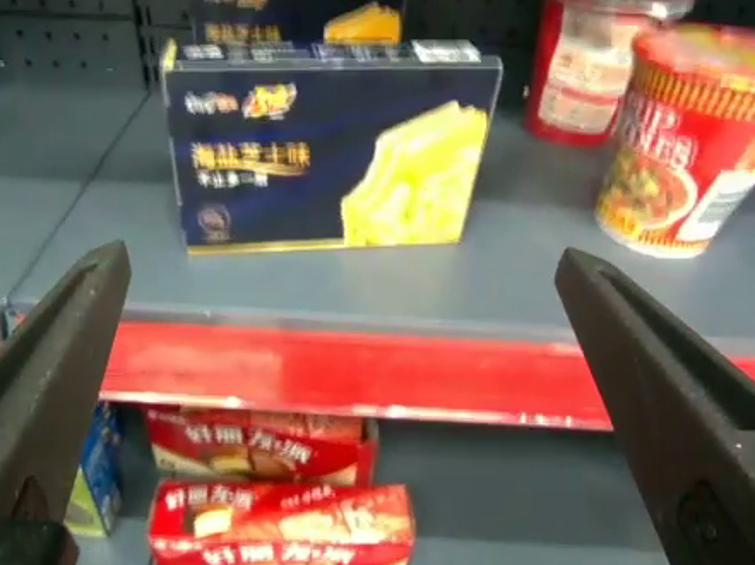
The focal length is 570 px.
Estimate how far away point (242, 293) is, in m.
0.29
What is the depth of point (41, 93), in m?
0.48
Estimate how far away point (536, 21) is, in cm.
45.9
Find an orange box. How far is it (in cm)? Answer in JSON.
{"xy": [231, 528], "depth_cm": 49.7}
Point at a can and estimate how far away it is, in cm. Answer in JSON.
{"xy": [730, 88], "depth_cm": 27.1}
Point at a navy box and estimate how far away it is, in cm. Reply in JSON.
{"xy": [327, 132], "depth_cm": 27.9}
